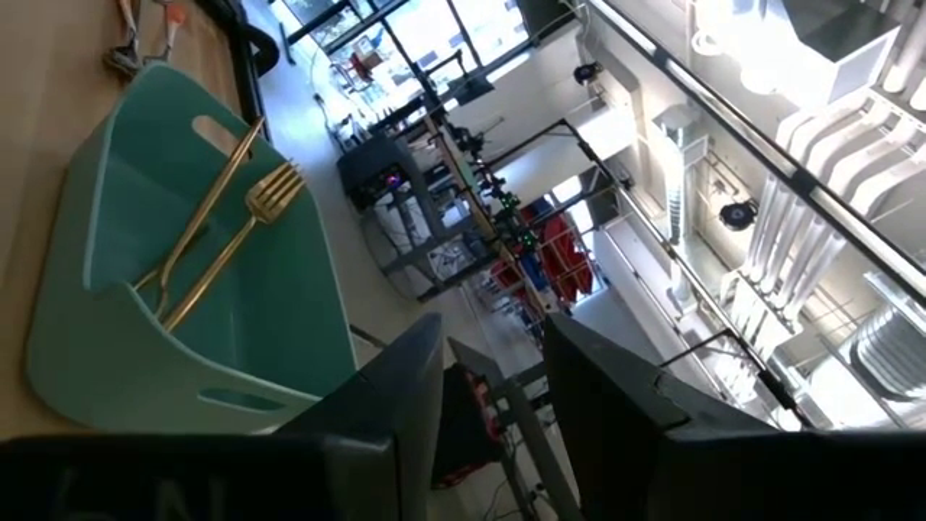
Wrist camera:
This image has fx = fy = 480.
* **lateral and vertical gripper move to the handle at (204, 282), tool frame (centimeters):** left: 15.9; down: 5.3
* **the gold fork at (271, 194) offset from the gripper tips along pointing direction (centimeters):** 24.1
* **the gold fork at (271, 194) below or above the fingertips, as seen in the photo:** above
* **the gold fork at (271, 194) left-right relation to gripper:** left
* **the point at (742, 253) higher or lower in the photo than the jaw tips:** higher
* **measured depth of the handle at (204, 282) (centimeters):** 27.2
